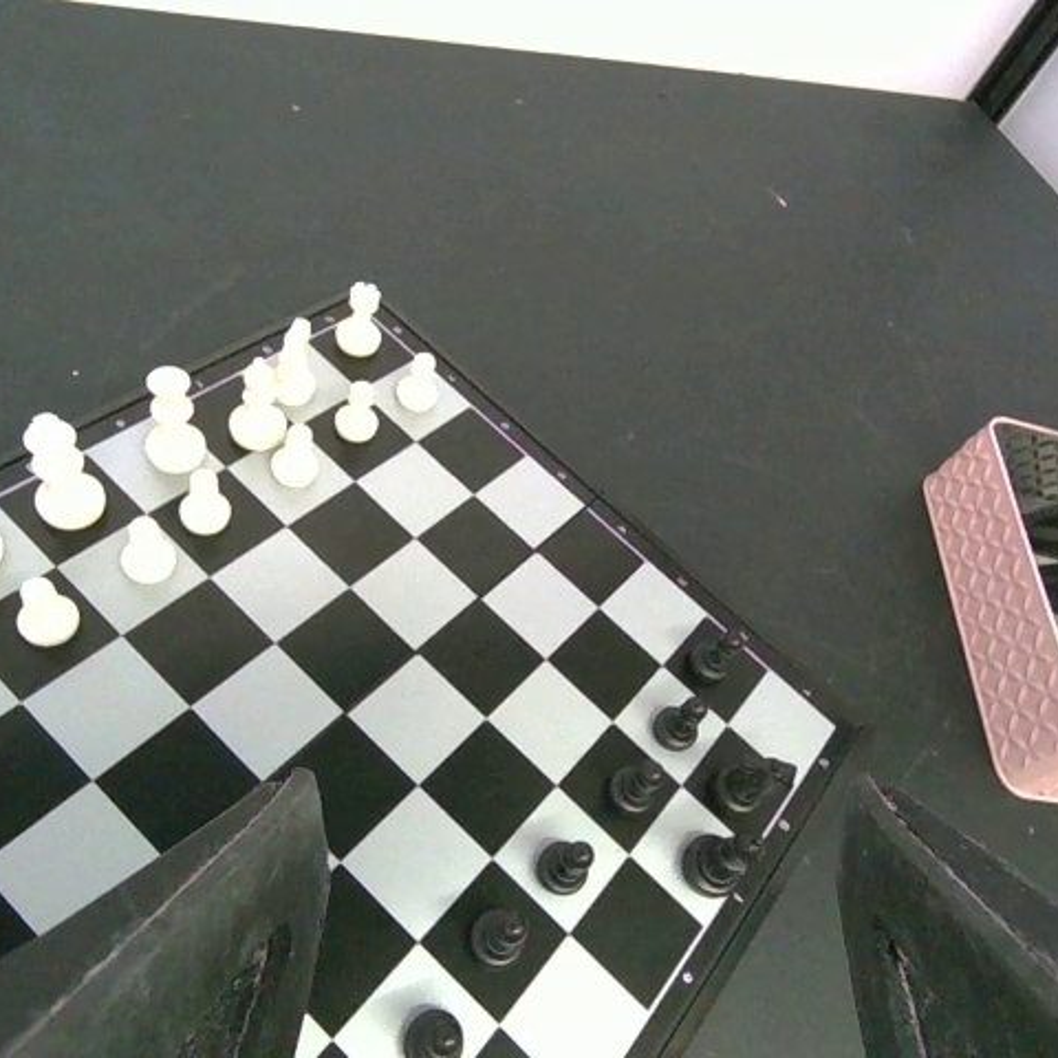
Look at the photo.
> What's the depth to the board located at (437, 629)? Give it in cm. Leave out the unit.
29.5
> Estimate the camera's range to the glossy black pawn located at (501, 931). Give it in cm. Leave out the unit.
24.0
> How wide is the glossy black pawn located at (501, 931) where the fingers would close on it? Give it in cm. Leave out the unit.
1.6
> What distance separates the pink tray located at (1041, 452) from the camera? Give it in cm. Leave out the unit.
42.6
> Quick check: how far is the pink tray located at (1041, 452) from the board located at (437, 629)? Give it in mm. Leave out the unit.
315
